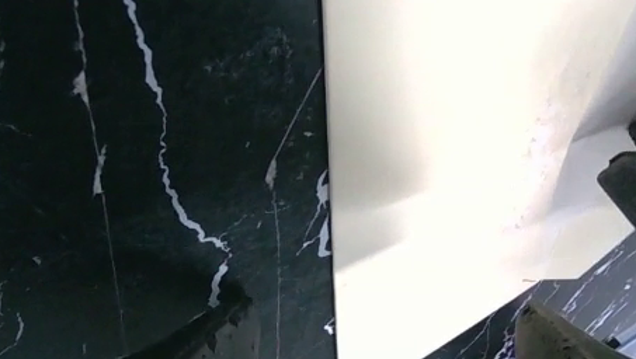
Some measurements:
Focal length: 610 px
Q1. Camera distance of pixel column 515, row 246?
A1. roughly 22.0 cm

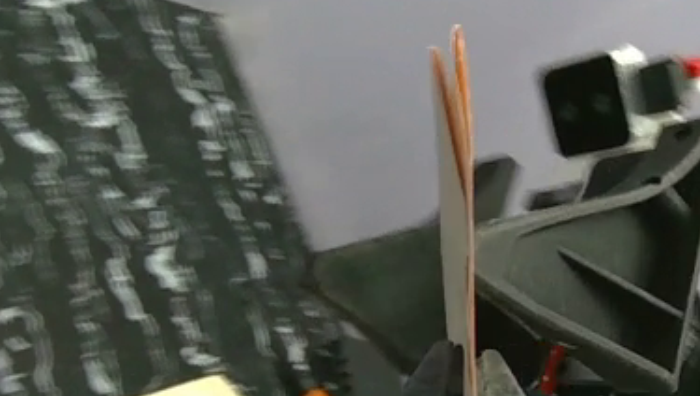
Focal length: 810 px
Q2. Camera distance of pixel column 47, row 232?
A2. roughly 63.1 cm

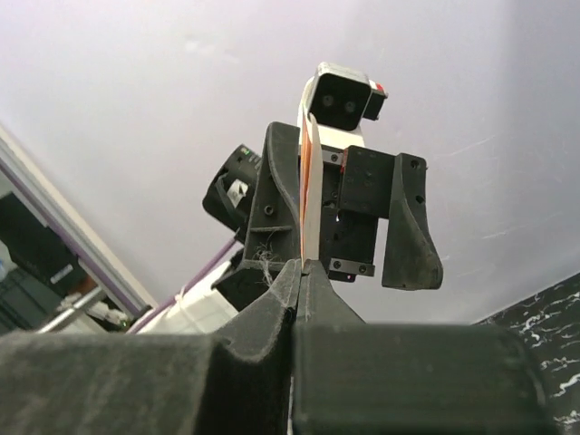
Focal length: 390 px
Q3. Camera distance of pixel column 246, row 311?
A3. roughly 9.5 cm

